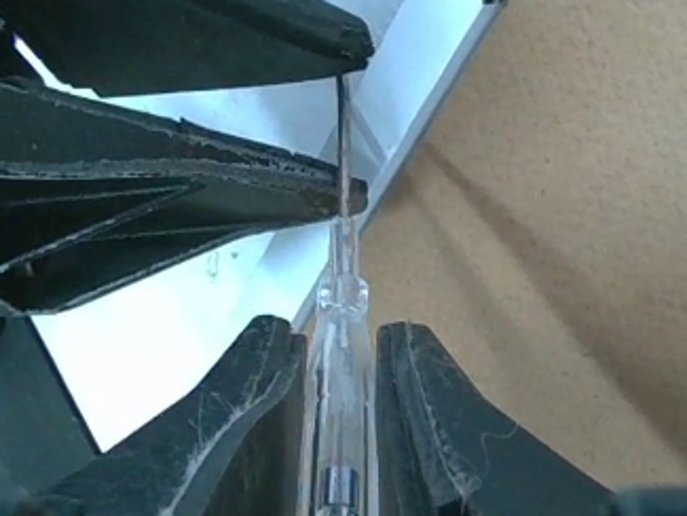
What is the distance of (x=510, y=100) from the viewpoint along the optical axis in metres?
0.179

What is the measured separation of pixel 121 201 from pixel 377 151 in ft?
0.185

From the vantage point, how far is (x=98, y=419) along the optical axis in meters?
0.345

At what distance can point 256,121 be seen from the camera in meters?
0.255

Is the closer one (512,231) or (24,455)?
(512,231)

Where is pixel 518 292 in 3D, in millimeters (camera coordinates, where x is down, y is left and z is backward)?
(7, -36, -185)

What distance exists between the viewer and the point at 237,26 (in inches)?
7.45

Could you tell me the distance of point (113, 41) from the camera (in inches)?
7.79

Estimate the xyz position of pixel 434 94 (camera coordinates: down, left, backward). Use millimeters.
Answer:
(-34, -19, -189)

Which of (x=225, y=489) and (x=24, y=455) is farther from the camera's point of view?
(x=24, y=455)

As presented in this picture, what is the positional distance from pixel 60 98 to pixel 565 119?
9.2 cm

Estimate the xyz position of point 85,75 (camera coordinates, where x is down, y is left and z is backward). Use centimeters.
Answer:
(-4.3, 6.0, -21.3)

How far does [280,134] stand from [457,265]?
0.076 meters

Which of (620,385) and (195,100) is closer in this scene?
(620,385)

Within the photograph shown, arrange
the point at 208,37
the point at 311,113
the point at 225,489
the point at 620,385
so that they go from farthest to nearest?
1. the point at 311,113
2. the point at 208,37
3. the point at 620,385
4. the point at 225,489

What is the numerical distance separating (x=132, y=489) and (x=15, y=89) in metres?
0.096

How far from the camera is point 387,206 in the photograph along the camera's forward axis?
20.6 centimetres

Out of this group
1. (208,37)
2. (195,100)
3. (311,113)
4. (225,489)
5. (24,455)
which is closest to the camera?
(225,489)

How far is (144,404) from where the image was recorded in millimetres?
321

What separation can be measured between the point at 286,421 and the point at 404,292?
0.098m

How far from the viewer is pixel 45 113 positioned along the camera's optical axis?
0.511ft

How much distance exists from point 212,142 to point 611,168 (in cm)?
7.4

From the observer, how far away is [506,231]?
0.608ft
